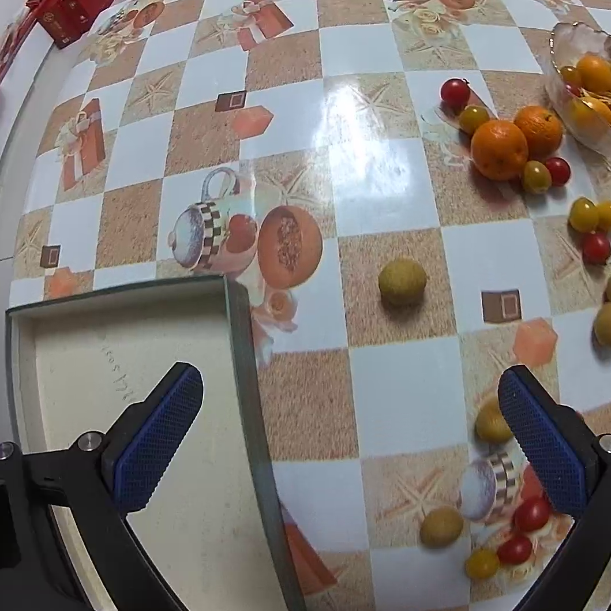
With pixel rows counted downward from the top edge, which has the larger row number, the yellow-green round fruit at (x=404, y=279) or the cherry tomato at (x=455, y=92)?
the yellow-green round fruit

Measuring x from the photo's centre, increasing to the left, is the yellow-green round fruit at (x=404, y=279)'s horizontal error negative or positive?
negative

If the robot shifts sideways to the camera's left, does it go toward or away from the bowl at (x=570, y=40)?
away from

